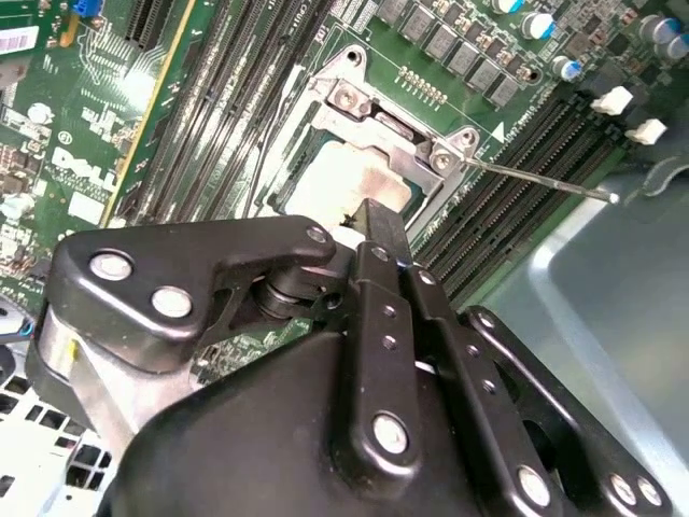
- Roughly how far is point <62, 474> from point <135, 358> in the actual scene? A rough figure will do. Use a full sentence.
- A string stretched from point <62, 474> to point <135, 358> would measure 23 centimeters.
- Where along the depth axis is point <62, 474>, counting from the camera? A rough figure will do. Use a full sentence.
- Seen from the camera, point <62, 474> lies at a depth of 23 centimeters.
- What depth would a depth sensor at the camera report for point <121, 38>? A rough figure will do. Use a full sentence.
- From the lens, point <121, 38> is about 15 centimeters away.
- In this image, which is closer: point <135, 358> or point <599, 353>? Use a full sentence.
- When point <135, 358> and point <599, 353> are compared by distance to the camera, the closer is point <135, 358>.
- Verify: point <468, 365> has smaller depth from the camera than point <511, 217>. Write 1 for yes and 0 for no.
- 1
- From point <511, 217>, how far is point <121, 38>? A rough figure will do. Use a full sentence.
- From point <511, 217> to point <121, 38> it is 17 centimeters.
